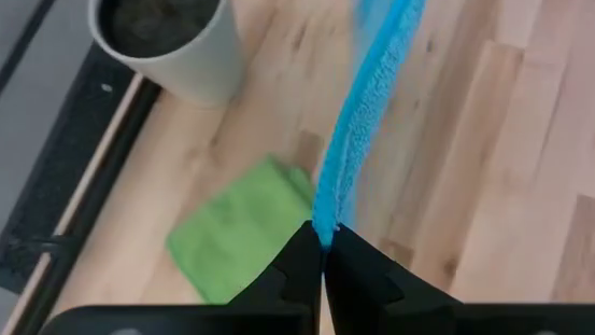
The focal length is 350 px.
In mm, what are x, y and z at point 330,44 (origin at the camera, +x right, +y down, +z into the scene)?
(41, -154, 441)

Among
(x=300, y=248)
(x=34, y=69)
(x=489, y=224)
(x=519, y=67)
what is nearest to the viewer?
(x=300, y=248)

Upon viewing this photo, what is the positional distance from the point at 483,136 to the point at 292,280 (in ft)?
1.274

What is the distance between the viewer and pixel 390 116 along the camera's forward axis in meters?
0.408

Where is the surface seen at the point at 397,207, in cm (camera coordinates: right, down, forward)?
(10.8, 4.3, 38.1)

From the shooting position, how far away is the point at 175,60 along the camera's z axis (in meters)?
0.302

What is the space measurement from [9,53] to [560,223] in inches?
85.76

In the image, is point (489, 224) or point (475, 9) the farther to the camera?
point (475, 9)

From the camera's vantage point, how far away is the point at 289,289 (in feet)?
0.206

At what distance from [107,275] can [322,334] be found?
0.257m

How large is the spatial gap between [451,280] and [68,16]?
1.970 meters

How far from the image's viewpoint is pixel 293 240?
88 mm

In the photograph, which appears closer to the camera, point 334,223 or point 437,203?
point 334,223

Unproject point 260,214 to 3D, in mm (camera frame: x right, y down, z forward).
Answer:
(-40, 51, 372)

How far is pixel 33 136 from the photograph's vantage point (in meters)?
1.482

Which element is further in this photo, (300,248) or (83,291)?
(83,291)

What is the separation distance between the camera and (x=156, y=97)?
450mm

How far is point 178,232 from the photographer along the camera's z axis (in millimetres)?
400

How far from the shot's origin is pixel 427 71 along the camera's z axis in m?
0.417

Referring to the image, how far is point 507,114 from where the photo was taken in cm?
39.3

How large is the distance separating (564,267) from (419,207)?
0.486 ft

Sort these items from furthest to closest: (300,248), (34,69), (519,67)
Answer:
(34,69)
(519,67)
(300,248)

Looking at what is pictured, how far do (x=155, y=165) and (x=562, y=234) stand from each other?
1.493 ft
